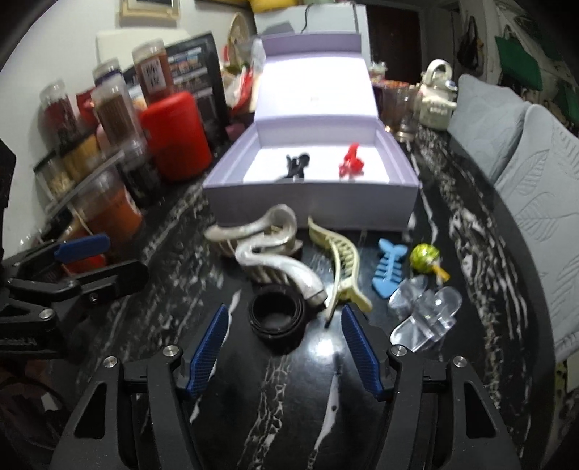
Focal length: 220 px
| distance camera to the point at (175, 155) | 317 mm |
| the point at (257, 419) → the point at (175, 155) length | 374 mm |
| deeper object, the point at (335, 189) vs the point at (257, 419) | the point at (335, 189) |
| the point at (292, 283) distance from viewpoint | 163 mm |
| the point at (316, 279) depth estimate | 156 mm |
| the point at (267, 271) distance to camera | 174 mm |
